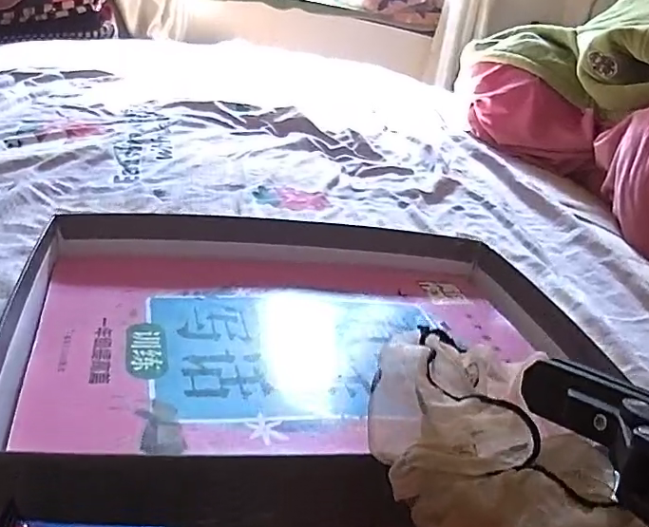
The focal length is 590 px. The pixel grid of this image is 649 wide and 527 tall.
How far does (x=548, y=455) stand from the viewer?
0.565ft

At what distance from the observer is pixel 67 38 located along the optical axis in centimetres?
169.6

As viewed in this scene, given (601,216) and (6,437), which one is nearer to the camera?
(6,437)

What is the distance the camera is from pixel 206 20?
2.666 metres

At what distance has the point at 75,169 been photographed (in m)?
0.489

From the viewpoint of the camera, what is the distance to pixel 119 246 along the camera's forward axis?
36.1 cm

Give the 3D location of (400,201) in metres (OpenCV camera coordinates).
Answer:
(0.077, -0.063, 0.586)

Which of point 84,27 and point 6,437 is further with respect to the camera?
point 84,27

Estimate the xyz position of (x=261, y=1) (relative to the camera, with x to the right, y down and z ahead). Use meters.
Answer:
(-0.243, -1.334, 2.744)

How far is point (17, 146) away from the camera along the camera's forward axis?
527 mm

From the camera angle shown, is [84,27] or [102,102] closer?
[102,102]

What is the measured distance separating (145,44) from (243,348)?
4.533 ft

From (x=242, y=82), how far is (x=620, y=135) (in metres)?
0.621

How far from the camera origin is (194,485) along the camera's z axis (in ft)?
0.566

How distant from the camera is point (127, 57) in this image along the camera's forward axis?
113.9 centimetres

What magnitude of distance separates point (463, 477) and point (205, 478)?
3.22 inches

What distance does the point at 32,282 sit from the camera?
0.917 feet

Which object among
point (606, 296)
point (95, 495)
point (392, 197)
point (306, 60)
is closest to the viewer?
point (95, 495)

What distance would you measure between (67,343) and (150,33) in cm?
247.0

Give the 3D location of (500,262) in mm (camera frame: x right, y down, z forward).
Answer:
(126, -6, 412)

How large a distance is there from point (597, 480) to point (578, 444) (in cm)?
1.3

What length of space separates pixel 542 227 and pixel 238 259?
0.388m

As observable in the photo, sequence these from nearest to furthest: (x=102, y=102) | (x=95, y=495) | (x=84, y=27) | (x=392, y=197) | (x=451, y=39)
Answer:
(x=95, y=495)
(x=392, y=197)
(x=102, y=102)
(x=84, y=27)
(x=451, y=39)
